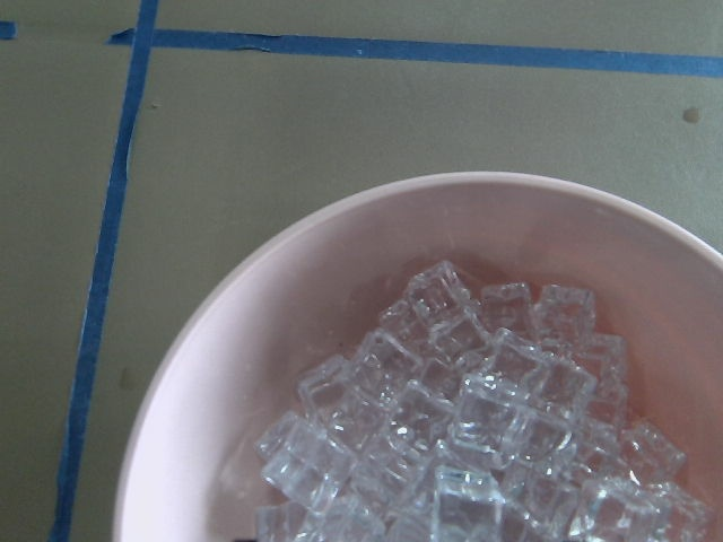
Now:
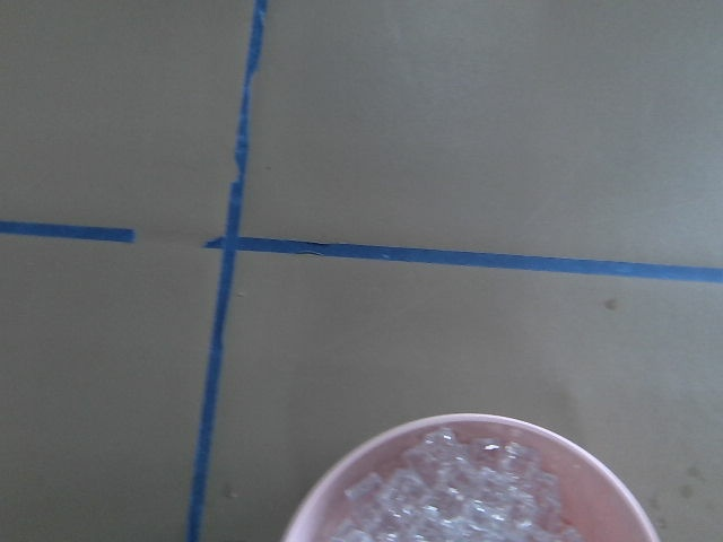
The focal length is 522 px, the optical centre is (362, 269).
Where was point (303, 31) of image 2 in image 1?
out of view
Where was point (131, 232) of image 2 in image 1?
[11, 25]
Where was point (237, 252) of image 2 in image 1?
[153, 49]
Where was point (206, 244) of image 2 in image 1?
[110, 39]
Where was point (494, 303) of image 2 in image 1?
[517, 114]
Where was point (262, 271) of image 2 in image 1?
[186, 74]
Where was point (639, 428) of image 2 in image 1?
out of view
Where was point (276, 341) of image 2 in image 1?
[202, 170]
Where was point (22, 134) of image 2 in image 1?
out of view
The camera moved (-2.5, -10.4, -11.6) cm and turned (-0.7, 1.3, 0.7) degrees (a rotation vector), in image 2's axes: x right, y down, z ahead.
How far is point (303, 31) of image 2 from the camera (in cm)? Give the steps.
In image 1: out of view, so can't triangulate
Estimated depth ≈ 39.9 cm
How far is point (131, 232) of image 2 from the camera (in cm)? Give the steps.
In image 1: (11, 25)
Lens distortion: small
With the camera's turn undone = (11, 25) rotated by (0.7, -1.3, -0.7) degrees = (-12, 18)
Disparity in y = 18 - 232 = -214 px
Pixels from centre = 18 - 269 = -251 px
Depth = (focal length × move down - pixels from centre × move ahead) / disparity = (522 × (-10.4) - (-251) × (-11.6)) / (-214) = (-5428.8 - 2911.6) / (-214) = -8340.4 / (-214) = 39.0 cm
